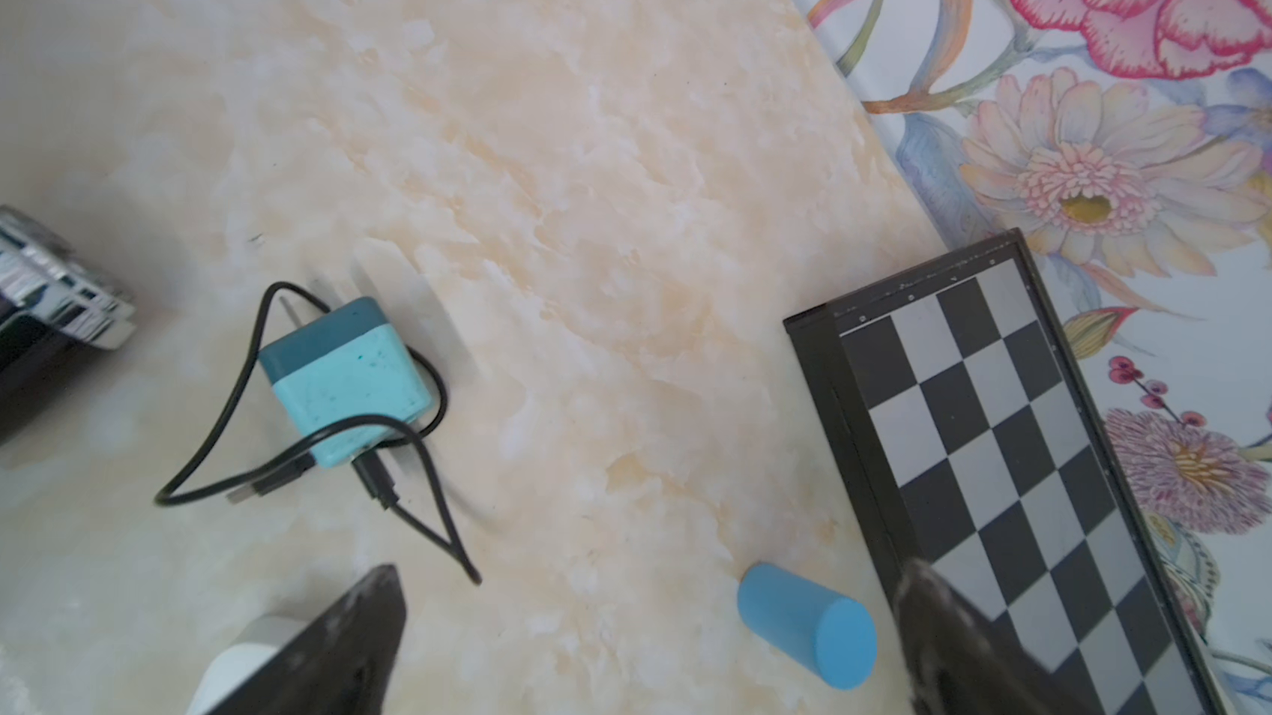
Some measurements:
Is the blue cylinder at <806, 624>'s pixel column index in the image lower than the teal charger's?
A. no
B. yes
A

Which direction, right or left as seen in the image, should the blue cylinder at <806, 624> be nudged to get it closer to the teal charger?
A. right
B. left
B

